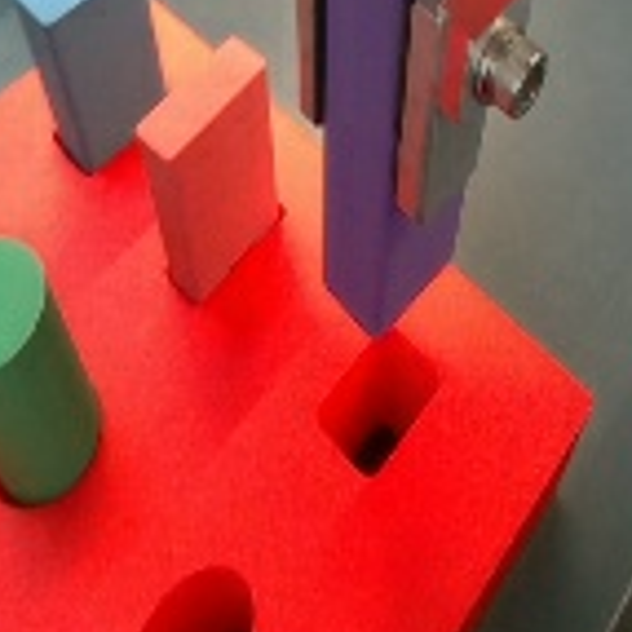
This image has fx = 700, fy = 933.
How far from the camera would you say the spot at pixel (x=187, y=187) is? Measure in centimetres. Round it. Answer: 20 centimetres.
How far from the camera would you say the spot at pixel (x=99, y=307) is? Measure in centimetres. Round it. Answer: 23 centimetres.
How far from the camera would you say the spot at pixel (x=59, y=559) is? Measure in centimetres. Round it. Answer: 19 centimetres.
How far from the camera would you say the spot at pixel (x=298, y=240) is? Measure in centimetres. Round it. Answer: 24 centimetres.
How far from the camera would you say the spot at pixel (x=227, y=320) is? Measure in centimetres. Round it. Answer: 23 centimetres.
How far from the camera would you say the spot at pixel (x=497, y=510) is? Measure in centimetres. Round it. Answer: 20 centimetres.
